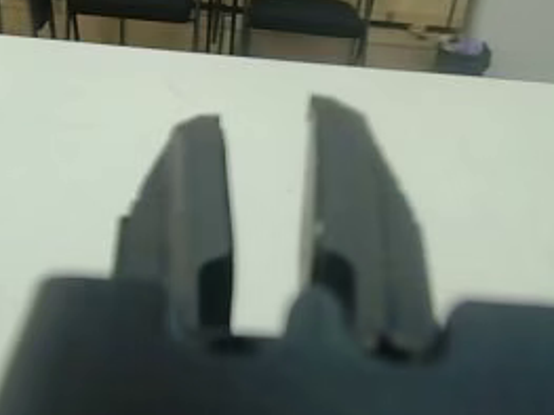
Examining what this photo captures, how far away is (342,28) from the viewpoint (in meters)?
2.299

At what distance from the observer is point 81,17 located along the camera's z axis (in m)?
2.420

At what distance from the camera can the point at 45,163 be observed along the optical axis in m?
0.381

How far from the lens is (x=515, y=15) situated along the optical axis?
2685 millimetres

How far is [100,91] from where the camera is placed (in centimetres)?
49.5

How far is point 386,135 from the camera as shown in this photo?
1.585 feet

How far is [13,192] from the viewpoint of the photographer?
0.348 meters
